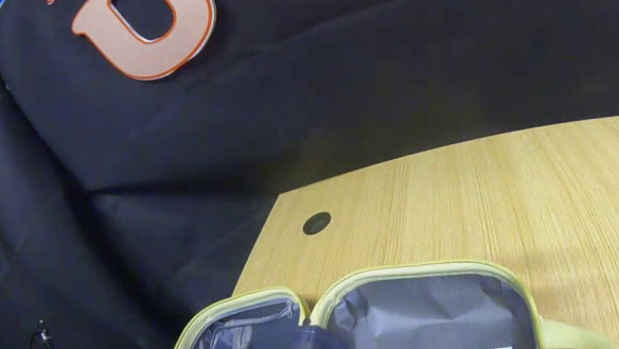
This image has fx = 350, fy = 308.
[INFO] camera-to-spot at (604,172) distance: 0.34 m
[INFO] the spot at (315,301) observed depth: 0.44 m
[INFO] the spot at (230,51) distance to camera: 0.47 m
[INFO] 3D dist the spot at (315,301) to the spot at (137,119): 0.48 m
